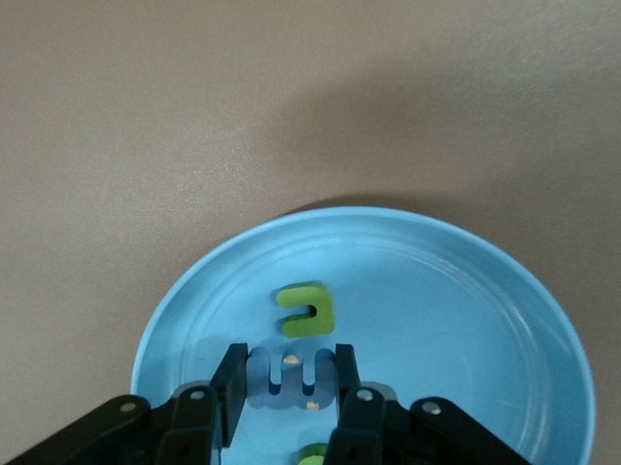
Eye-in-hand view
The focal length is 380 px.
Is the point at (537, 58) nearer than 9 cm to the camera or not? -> No
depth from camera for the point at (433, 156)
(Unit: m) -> The camera is 0.164 m from the point at (433, 156).
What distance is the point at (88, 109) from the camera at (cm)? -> Approximately 16.9 cm.
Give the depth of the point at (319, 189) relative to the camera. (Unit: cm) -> Somewhere near 17.0 cm.
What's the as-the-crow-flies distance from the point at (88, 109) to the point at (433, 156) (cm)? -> Estimated: 15.6 cm.
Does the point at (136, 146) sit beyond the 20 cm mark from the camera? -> No
